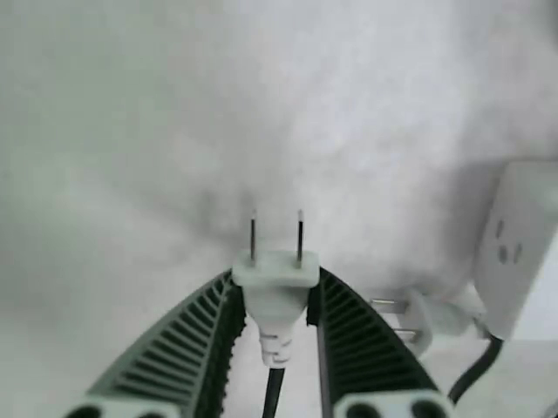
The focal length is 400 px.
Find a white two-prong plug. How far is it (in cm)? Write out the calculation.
Pixel: (275, 280)
Edge pixels: (232, 269), (307, 297)
Size in pixels = sqrt((307 - 232)**2 + (297 - 269)**2) = 80 px
Real size ~ 2.4 cm
Depth = focal length * real size / size in pixels = 400 * 2.4 / 80 = 12.0 cm
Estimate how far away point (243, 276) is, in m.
0.114
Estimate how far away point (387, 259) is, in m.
0.134
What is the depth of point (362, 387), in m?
0.082
